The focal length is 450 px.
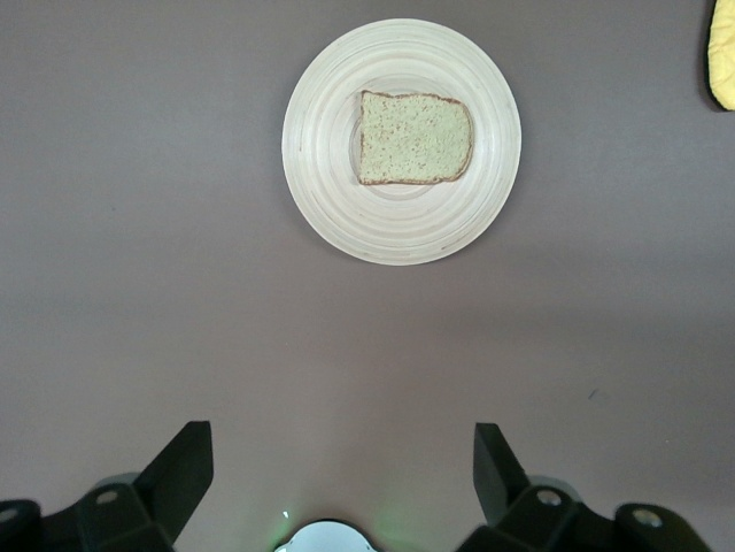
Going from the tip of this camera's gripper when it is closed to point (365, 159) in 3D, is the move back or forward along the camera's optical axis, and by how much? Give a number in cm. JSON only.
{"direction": "forward", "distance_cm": 41.3}

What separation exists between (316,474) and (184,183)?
1.593 feet

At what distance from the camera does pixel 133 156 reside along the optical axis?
24.38 inches

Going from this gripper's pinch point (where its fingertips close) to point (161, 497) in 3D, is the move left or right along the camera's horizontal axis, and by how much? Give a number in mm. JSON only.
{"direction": "left", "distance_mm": 45}

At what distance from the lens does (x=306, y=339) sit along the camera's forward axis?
66.1cm

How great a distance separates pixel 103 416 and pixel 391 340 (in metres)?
0.477

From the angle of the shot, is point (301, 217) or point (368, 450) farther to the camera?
point (368, 450)

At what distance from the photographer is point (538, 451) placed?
2.228 feet

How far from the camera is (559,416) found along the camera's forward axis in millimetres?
666

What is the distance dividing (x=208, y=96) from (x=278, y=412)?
1.535ft

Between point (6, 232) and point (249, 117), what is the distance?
40.5 centimetres

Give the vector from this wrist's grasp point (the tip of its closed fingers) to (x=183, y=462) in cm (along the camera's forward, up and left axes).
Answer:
(-3.7, 1.0, 4.4)

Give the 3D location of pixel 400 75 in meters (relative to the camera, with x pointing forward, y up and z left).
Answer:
(0.563, 0.261, -0.037)

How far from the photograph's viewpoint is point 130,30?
58.6cm

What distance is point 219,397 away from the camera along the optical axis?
68.8 cm

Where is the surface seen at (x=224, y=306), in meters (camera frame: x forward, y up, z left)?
(0.657, -0.038, 0.217)

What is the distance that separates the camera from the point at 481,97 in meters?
0.548

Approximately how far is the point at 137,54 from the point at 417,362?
575 mm

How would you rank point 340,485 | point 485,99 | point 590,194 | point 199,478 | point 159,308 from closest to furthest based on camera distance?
point 199,478, point 485,99, point 590,194, point 159,308, point 340,485

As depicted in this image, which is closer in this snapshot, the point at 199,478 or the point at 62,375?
the point at 199,478

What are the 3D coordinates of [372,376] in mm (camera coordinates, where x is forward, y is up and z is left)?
(668, -143, -2)

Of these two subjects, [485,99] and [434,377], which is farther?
[434,377]

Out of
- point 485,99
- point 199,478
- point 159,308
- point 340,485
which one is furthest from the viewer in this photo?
point 340,485

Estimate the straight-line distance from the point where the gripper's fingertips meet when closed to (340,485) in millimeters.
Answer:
607

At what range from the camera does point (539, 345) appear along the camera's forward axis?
0.645 metres

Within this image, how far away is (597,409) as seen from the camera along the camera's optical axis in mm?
661

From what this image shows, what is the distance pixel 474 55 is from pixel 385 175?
0.584 ft
